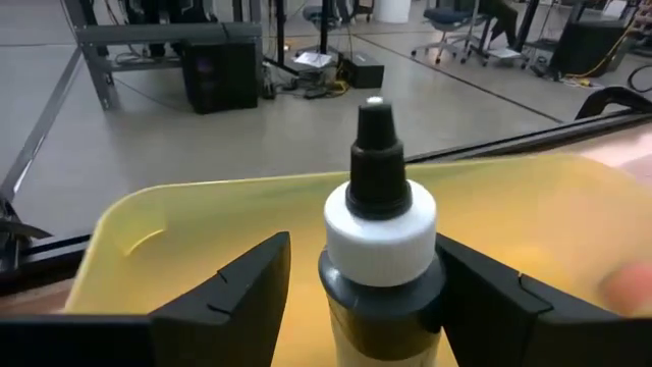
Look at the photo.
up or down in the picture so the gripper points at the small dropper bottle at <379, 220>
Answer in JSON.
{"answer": "up"}

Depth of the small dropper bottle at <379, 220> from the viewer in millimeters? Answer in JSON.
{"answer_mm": 74}

